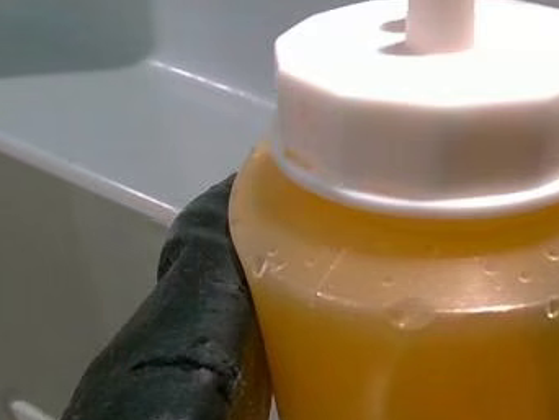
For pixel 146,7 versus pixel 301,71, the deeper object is pixel 146,7.
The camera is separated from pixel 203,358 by 60 millimetres.
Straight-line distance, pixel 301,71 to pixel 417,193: 16 millimetres.
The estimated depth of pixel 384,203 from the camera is 59 millimetres.
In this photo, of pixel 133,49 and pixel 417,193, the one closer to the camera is pixel 417,193.
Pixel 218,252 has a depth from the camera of 69 millimetres.
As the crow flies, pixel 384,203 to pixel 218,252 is 20 millimetres.
